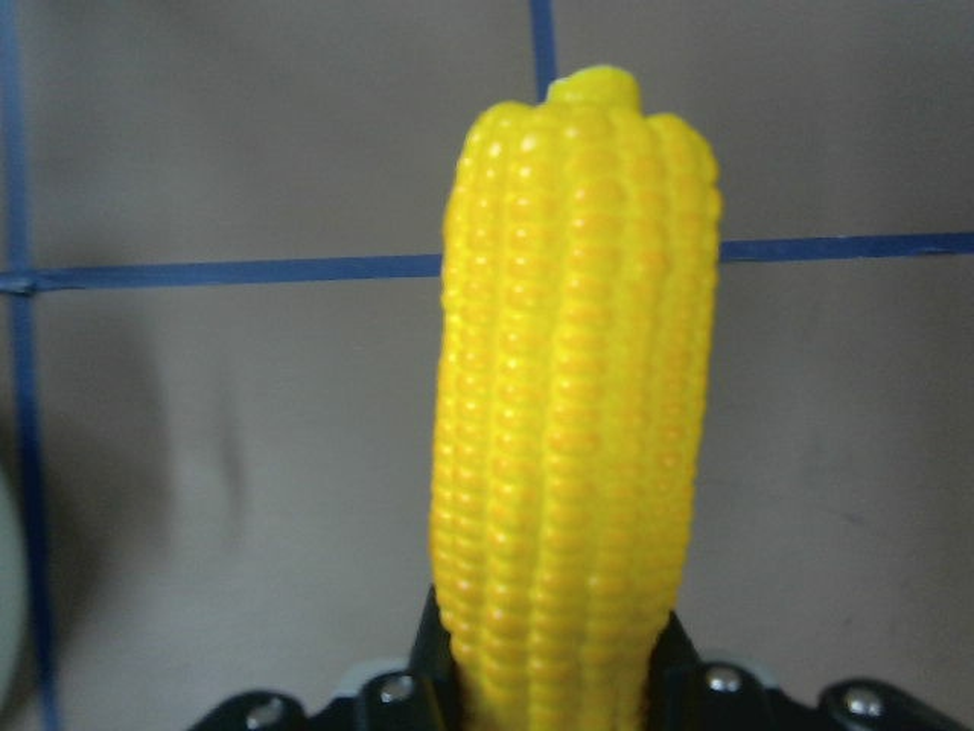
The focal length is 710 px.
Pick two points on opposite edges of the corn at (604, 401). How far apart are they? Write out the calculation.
Real size ≈ 4.6 cm
Edge pixels: (439, 394), (704, 406)
Size in the image = √((704 - 439)² + (406 - 394)²) = 265 px
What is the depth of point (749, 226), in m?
0.316
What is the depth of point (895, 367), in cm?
31.7
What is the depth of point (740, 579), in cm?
31.9
